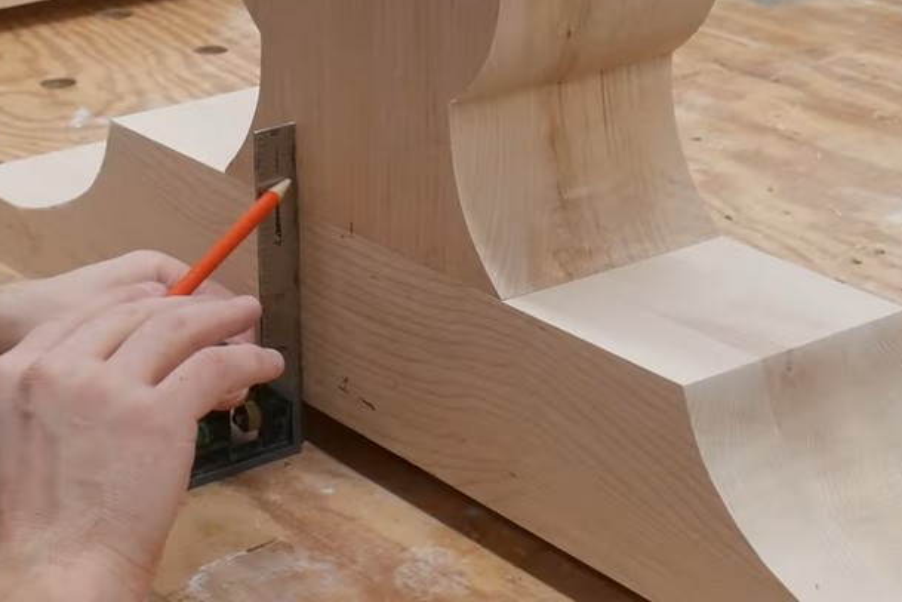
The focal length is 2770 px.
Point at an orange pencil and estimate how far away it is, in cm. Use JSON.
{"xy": [231, 240], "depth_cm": 115.6}
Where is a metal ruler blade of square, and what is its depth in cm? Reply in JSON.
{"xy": [276, 331], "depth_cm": 120.0}
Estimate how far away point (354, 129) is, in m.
1.159
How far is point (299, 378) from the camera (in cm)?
121.3
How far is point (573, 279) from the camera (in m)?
1.124
